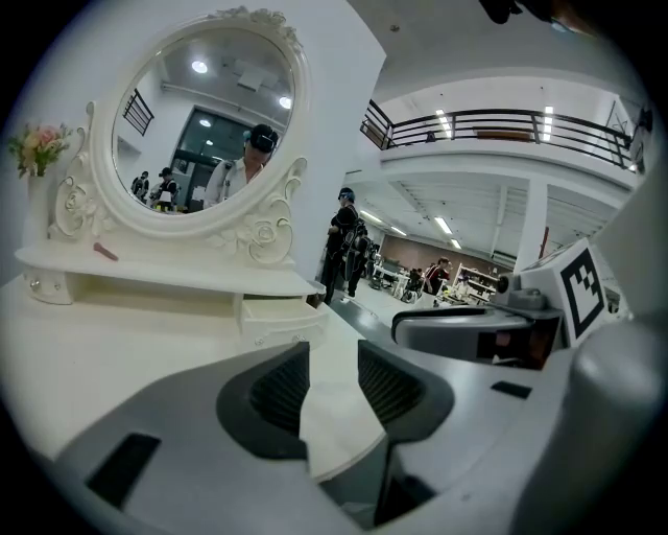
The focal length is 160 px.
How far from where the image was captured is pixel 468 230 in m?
3.789

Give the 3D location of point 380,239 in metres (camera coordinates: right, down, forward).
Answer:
(1.622, -0.985, 5.346)

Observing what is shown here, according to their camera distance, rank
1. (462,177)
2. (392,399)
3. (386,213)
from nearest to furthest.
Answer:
1. (392,399)
2. (462,177)
3. (386,213)

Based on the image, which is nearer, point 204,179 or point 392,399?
point 392,399

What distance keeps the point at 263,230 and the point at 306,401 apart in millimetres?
369

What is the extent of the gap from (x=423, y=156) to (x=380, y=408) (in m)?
3.041

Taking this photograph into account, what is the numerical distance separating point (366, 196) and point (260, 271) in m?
4.554

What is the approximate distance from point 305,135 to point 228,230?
0.355 meters

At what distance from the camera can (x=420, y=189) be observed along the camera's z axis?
122.36 inches

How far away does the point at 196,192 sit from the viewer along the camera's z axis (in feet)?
0.936

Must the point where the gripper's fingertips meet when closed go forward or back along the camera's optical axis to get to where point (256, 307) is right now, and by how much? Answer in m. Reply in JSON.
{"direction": "forward", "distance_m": 0.191}

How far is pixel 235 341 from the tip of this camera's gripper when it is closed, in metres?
0.256

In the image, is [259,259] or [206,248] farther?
[259,259]

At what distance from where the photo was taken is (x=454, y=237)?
4.362 meters

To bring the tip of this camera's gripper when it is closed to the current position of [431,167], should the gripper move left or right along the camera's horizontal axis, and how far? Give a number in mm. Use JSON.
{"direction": "right", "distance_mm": 1476}

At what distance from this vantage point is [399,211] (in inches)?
174.49

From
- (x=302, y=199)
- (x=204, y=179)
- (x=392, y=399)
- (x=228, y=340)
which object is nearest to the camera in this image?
(x=392, y=399)

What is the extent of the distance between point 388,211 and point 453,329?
198.98 inches

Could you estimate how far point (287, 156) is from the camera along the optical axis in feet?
1.123

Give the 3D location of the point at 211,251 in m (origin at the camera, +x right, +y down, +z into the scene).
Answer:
(-0.295, -0.040, 0.321)

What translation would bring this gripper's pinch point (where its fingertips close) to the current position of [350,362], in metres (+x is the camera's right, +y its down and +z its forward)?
(0.026, 0.146, 0.192)

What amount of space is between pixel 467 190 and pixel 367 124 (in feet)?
7.443

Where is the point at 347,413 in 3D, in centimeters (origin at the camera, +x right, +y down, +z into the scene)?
(1.9, 21.8, 18.5)

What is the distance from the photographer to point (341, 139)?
46.1cm

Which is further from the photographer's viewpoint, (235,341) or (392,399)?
(235,341)

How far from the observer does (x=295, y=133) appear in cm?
33.3

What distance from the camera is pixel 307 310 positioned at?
1.095 feet
